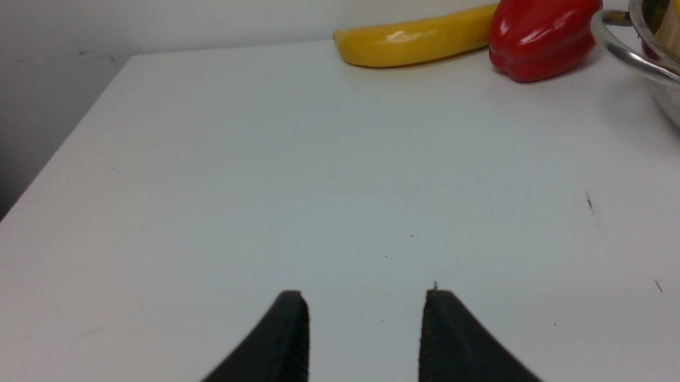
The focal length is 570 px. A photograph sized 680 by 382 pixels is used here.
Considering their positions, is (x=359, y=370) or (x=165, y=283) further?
(x=165, y=283)

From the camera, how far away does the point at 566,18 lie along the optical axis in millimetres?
419

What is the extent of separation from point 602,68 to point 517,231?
206mm

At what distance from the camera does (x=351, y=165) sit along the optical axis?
40.0 centimetres

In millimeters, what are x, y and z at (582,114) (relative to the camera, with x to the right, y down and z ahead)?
(175, -55, 412)

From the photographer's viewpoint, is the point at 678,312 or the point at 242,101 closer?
the point at 678,312

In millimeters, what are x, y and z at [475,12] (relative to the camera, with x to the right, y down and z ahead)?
(115, -153, 488)

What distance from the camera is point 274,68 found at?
0.53m

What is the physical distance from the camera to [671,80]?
315 millimetres

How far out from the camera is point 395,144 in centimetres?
41.2

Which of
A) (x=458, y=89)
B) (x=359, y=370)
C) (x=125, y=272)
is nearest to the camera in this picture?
(x=359, y=370)

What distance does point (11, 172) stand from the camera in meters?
0.70

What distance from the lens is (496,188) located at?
36.1 cm

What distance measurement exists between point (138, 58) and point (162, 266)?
311 mm

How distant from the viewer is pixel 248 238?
354 mm

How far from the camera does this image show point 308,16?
54.5 cm

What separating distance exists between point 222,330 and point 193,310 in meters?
0.02

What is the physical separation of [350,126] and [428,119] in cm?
6.0

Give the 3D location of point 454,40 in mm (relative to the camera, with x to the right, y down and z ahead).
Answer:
(97, -127, 483)

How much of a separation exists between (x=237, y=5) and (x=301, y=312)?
0.49 meters

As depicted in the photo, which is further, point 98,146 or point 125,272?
point 98,146

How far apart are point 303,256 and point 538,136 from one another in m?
0.19

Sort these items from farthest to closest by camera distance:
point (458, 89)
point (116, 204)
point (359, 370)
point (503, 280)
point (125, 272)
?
1. point (458, 89)
2. point (116, 204)
3. point (125, 272)
4. point (503, 280)
5. point (359, 370)
